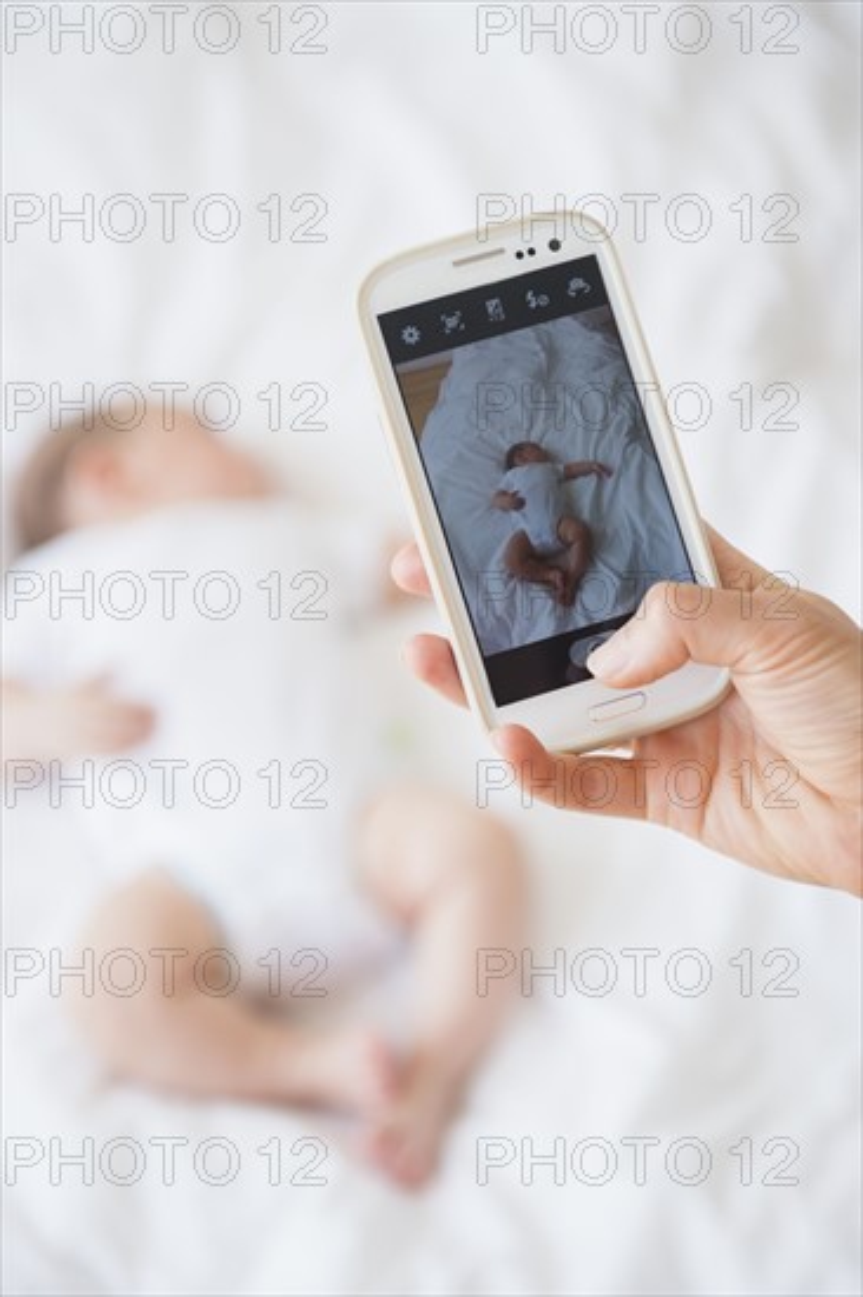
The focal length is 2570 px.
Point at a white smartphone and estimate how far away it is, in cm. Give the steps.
Location: (538, 472)
Endpoints: (477, 232), (604, 746)
Size in pixels = √((604 - 477)² + (746 - 232)²) = 529 px
True size ≈ 13.5 cm
Depth = focal length · true size / size in pixels = 2570 · 13.5 / 529 = 65.6 cm
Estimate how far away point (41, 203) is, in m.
0.86
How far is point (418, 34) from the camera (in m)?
0.88
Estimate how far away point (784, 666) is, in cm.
62.1
